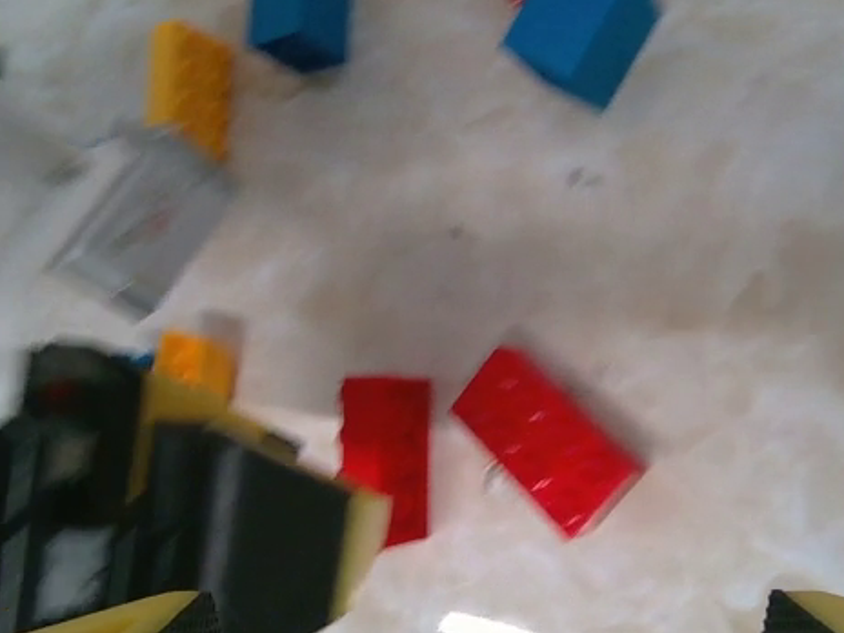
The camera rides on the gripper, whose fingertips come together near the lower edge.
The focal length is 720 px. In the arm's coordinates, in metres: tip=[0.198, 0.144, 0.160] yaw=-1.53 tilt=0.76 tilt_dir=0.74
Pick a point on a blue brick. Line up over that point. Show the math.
Blue brick: pixel (584, 22)
Where the gripper would land: (745, 514)
Offset right in the picture ~ -0.036 m
Offset up in the picture ~ 0.157 m
Picture right, in the arm's axes = (cos(yaw), sin(yaw)) = (cos(-1.53), sin(-1.53)) = (0.041, -0.999)
Picture up, in the arm's axes = (-sin(yaw), cos(yaw)) = (0.999, 0.041)
Move = offset right * picture right + offset up * picture up = -0.036 * (0.041, -0.999) + 0.157 * (0.999, 0.041) = (0.155, 0.042) m
New position = tip + move = (0.198, 0.144) + (0.155, 0.042) = (0.353, 0.186) m
Distance to move = sqrt(0.155**2 + 0.042**2) = 0.161 m
Lined up before moving (within 0.02 m)? 0.161 >= 0.02, so no
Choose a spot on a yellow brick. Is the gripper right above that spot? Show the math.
Yellow brick: pixel (191, 66)
Where the gripper would land: (745, 514)
Offset right in the picture ~ -0.242 m
Offset up in the picture ~ 0.202 m
Picture right, in the arm's axes = (cos(yaw), sin(yaw)) = (cos(-1.53), sin(-1.53)) = (0.041, -0.999)
Picture up, in the arm's axes = (-sin(yaw), cos(yaw)) = (0.999, 0.041)
Move = offset right * picture right + offset up * picture up = -0.242 * (0.041, -0.999) + 0.202 * (0.999, 0.041) = (0.192, 0.250) m
New position = tip + move = (0.198, 0.144) + (0.192, 0.250) = (0.390, 0.394) m
Distance to move = sqrt(0.192**2 + 0.250**2) = 0.315 m
Lined up (within 0.02 m)? 0.315 >= 0.02, so no
